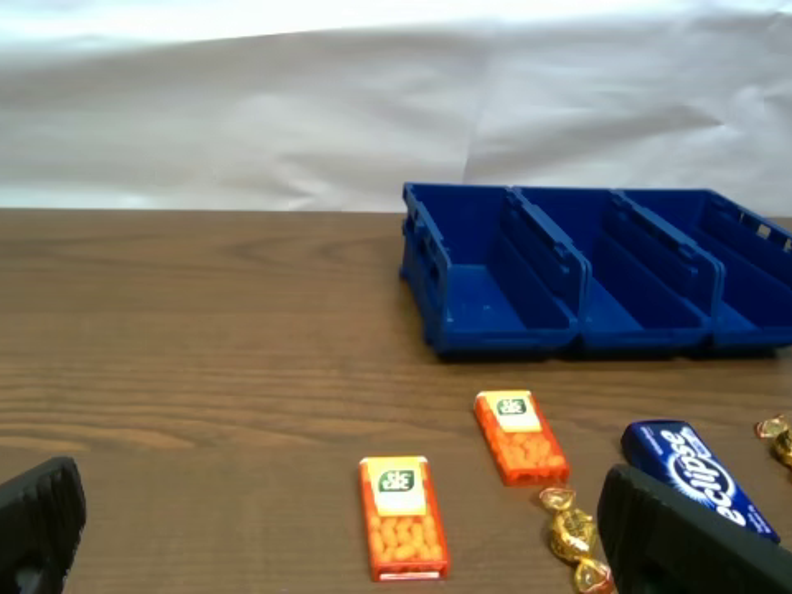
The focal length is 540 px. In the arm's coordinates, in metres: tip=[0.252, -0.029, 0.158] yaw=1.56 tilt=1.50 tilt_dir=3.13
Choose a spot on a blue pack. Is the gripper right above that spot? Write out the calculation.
Blue pack: at (665, 451)
Spot straight below the gripper: below the picture
Error right in the picture ~ 0.185 m
Error up in the picture ~ 0.158 m
Picture right, in the arm's axes = (cos(yaw), sin(yaw)) = (cos(1.56), sin(1.56)) = (0.011, 1.000)
Picture up, in the arm's axes = (-sin(yaw), cos(yaw)) = (-1.000, 0.011)
Move = error right * picture right + error up * picture up = 0.185 * (0.011, 1.000) + 0.158 * (-1.000, 0.011) = (-0.156, 0.187) m
Goal = tip + move = (0.252, -0.029) + (-0.156, 0.187) = (0.096, 0.158) m
Distance to move = sqrt((-0.156)**2 + 0.187**2) = 0.244 m
Lined up (within 0.02 m)? 0.244 >= 0.02, so no
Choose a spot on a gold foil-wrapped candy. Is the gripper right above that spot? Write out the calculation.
Gold foil-wrapped candy: at (575, 535)
Spot straight below the gripper: below the picture
Error right in the picture ~ 0.126 m
Error up in the picture ~ 0.112 m
Picture right, in the arm's axes = (cos(yaw), sin(yaw)) = (cos(1.56), sin(1.56)) = (0.011, 1.000)
Picture up, in the arm's axes = (-sin(yaw), cos(yaw)) = (-1.000, 0.011)
Move = error right * picture right + error up * picture up = 0.126 * (0.011, 1.000) + 0.112 * (-1.000, 0.011) = (-0.111, 0.127) m
Goal = tip + move = (0.252, -0.029) + (-0.111, 0.127) = (0.141, 0.098) m
Distance to move = sqrt((-0.111)**2 + 0.127**2) = 0.169 m
Lined up (within 0.02 m)? 0.169 >= 0.02, so no
